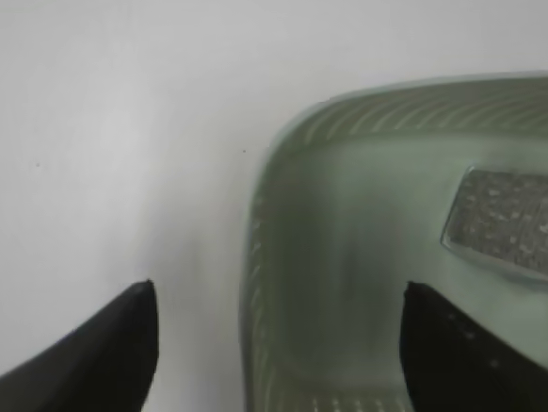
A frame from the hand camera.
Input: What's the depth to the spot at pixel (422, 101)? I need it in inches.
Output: It's roughly 8.6 in from the lens.
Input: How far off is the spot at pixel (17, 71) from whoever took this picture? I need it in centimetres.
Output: I'd say 19.5 cm.
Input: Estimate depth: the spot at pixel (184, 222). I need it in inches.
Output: Close to 8.3 in.
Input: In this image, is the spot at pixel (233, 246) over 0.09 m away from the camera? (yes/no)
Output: yes
